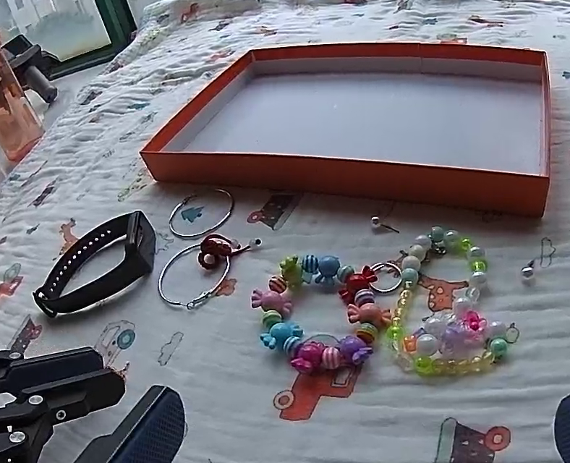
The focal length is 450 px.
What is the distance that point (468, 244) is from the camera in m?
0.22

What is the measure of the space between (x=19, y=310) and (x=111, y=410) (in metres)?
0.15

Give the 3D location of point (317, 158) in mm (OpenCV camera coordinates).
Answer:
(19, -45, 270)

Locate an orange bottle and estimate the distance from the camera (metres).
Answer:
[1,93], 0.531 metres

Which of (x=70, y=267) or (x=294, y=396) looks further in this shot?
(x=70, y=267)

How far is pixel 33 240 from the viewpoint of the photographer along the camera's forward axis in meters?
0.37

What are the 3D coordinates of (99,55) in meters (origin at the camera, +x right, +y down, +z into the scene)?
(-0.409, -0.373, 0.843)

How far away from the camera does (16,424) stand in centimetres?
14.4

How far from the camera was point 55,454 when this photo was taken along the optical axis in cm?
20.0

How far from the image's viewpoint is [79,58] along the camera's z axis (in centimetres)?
89.0

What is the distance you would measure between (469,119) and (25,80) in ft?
2.75

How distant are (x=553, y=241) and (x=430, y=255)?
71 millimetres

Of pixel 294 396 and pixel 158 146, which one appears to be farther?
pixel 158 146

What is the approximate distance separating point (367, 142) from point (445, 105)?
0.255 feet

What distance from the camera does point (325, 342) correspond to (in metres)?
0.21

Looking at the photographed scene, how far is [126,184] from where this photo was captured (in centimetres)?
38.3

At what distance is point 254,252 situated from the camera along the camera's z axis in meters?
0.27

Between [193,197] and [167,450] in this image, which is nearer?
[167,450]
